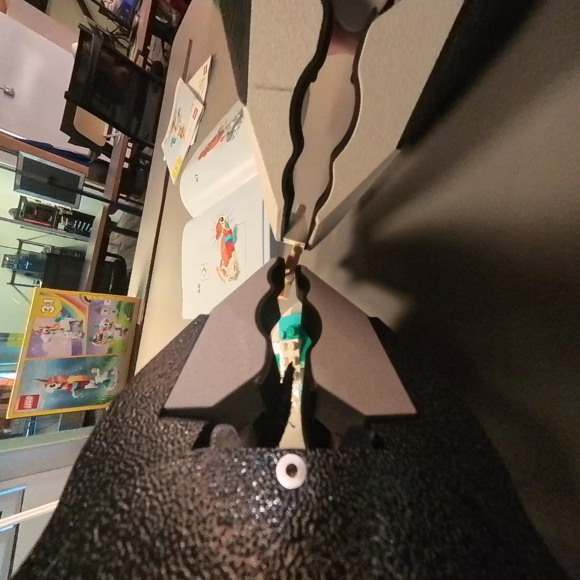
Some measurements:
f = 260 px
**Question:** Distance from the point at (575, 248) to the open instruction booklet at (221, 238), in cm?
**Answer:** That's roughly 23.1 cm.

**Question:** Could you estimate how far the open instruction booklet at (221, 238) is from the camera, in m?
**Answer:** Close to 0.248 m.

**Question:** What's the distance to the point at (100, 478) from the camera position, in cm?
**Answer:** 5.1 cm, roughly.

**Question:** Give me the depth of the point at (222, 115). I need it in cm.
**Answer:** I'd estimate 32.2 cm.

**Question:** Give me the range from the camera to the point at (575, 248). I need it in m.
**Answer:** Somewhere near 0.082 m.

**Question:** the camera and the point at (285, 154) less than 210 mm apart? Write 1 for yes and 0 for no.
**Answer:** 1

